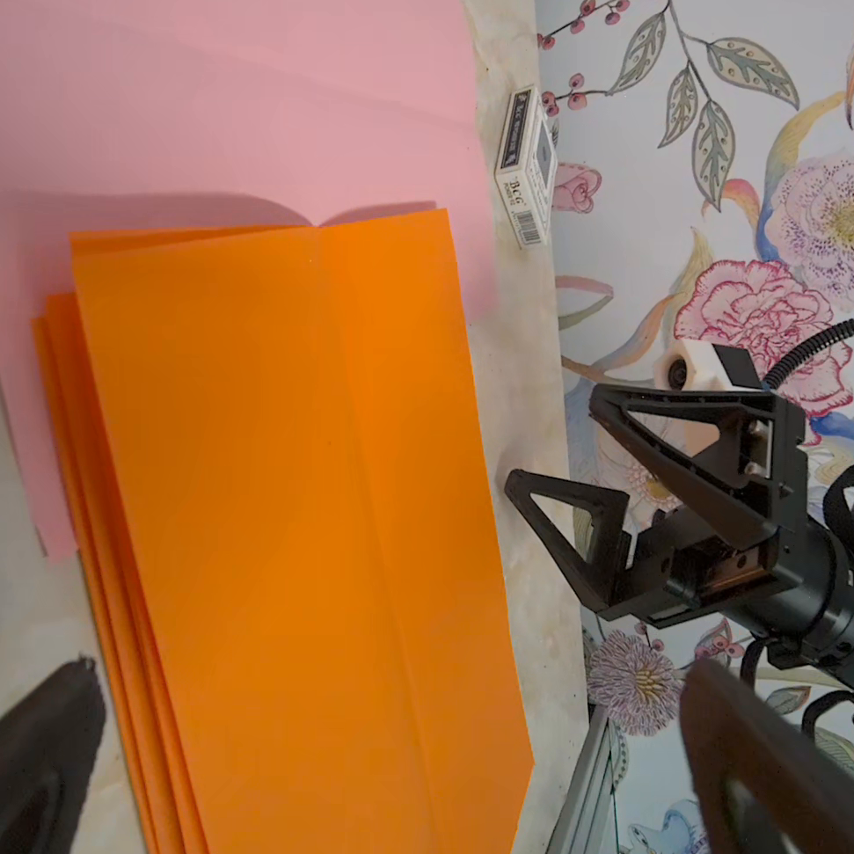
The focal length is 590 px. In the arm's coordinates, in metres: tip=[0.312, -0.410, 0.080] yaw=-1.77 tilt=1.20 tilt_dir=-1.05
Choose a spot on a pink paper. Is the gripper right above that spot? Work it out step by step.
Pink paper: pixel (186, 20)
Going straight down, the gripper lands at: (128, 648)
Offset right in the picture ≈ 0.002 m
Offset up in the picture ≈ 0.141 m
Picture right, in the arm's axes = (cos(yaw), sin(yaw)) = (cos(-1.77), sin(-1.77)) = (-0.198, -0.980)
Picture up, in the arm's axes = (-sin(yaw), cos(yaw)) = (0.980, -0.198)
Move = offset right * picture right + offset up * picture up = 0.002 * (-0.198, -0.980) + 0.141 * (0.980, -0.198) = (0.138, -0.030) m
Goal = tip + move = (0.312, -0.410) + (0.138, -0.030) = (0.450, -0.440) m
Distance to move = sqrt(0.138^2 + (-0.030)^2) = 0.141 m
Lined up (within 0.02 m)? 0.141 >= 0.02, so no
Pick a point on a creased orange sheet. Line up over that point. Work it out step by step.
Creased orange sheet: pixel (292, 570)
Going straight down, the gripper lands at: (128, 648)
Offset right in the picture ≈ 0.049 m
Offset up in the picture ≈ 0.009 m
Picture right, in the arm's axes = (cos(yaw), sin(yaw)) = (cos(-1.77), sin(-1.77)) = (-0.198, -0.980)
Picture up, in the arm's axes = (-sin(yaw), cos(yaw)) = (0.980, -0.198)
Move = offset right * picture right + offset up * picture up = 0.049 * (-0.198, -0.980) + 0.009 * (0.980, -0.198) = (-0.001, -0.050) m
Goal = tip + move = (0.312, -0.410) + (-0.001, -0.050) = (0.311, -0.460) m
Distance to move = sqrt((-0.001)^2 + (-0.050)^2) = 0.050 m
Lined up before moving (within 0.02 m)? 0.050 >= 0.02, so no
